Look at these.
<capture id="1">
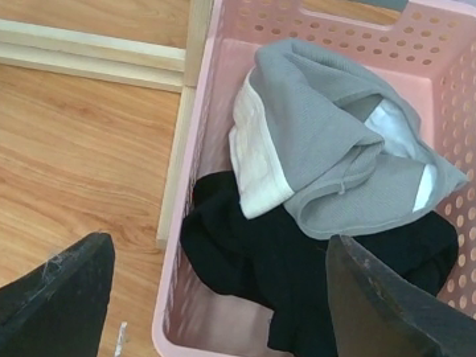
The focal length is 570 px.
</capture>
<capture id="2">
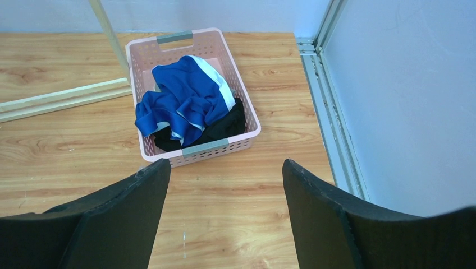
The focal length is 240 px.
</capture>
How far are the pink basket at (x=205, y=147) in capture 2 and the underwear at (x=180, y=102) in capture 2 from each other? Around 10.3cm.
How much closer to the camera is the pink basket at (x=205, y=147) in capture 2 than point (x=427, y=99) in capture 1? 8.8cm.
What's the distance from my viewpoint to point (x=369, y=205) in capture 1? Around 35.3cm.
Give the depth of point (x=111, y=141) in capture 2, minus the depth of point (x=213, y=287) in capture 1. 14.0cm.
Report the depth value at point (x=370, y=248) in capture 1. Around 34.5cm.
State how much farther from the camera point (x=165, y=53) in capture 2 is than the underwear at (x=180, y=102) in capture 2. Around 11.5cm.
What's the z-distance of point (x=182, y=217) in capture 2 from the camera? Around 42.9cm.
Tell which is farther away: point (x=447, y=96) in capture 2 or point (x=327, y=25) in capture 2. Point (x=327, y=25) in capture 2.
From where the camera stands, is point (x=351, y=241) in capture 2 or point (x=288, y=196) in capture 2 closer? Point (x=351, y=241) in capture 2.
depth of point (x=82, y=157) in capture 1 Around 43.1cm.
